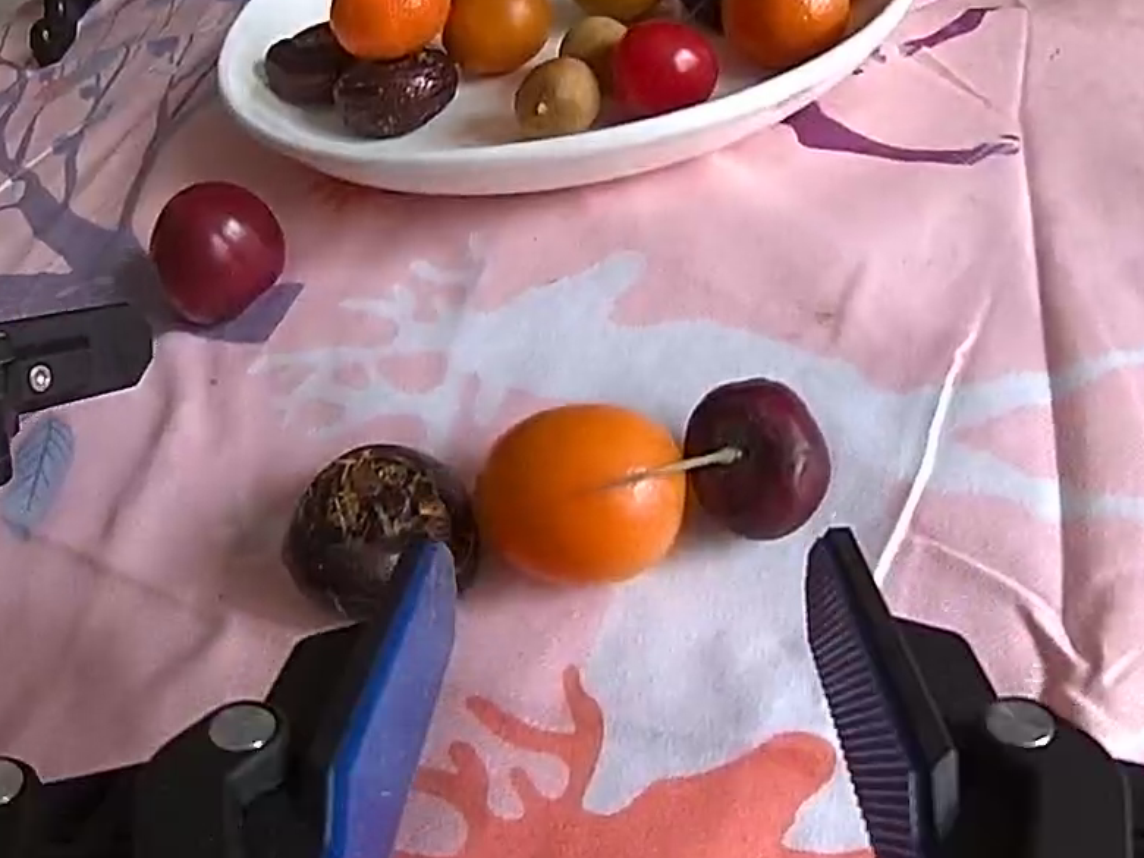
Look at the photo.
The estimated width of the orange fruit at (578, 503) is 1.6 inches.
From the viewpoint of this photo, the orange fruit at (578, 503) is 6.3 inches away.
